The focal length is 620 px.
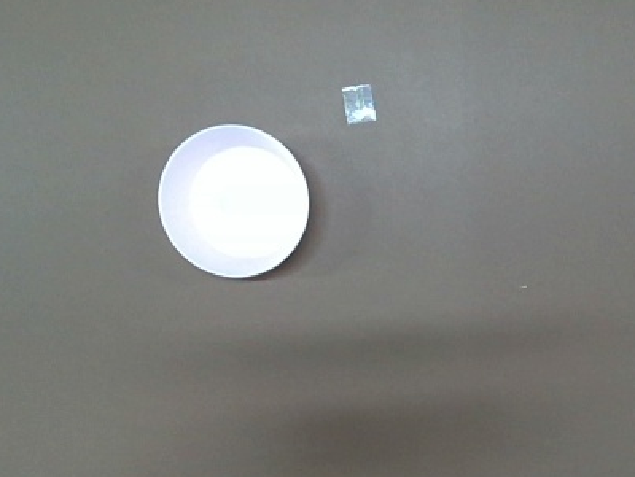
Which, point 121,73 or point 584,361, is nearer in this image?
point 584,361

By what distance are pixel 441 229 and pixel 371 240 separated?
0.060 metres

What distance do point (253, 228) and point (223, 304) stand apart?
0.073 m

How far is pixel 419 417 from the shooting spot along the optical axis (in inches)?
20.89

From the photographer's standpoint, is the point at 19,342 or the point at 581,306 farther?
the point at 19,342

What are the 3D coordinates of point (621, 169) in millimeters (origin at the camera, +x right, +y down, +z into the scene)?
(255, -59, 501)

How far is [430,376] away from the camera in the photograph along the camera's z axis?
0.528 meters

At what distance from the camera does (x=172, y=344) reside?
555 mm

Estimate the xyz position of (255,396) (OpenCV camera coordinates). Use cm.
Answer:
(-5.5, 14.2, 54.8)

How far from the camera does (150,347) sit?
558mm

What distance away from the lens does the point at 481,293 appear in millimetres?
520

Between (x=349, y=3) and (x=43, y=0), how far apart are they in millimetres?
252

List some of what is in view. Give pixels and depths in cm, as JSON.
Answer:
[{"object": "small pale scrap", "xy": [360, 104], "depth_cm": 52.6}]

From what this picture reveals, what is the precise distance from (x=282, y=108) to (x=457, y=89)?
0.481 ft

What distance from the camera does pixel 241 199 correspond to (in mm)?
536

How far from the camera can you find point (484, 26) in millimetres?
511

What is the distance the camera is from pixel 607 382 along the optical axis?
509 mm
